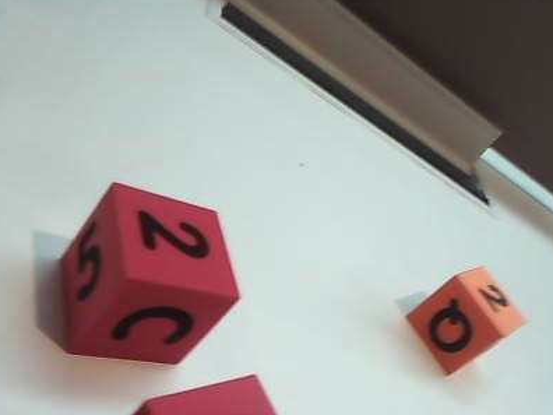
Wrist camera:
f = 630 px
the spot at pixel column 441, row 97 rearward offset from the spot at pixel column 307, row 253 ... 33 centimetres
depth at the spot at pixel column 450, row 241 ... 58 centimetres
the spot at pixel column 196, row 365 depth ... 29 centimetres
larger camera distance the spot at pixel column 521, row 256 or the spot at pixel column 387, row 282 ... the spot at pixel column 521, row 256
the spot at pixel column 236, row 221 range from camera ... 39 centimetres
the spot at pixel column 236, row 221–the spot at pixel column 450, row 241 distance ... 27 centimetres
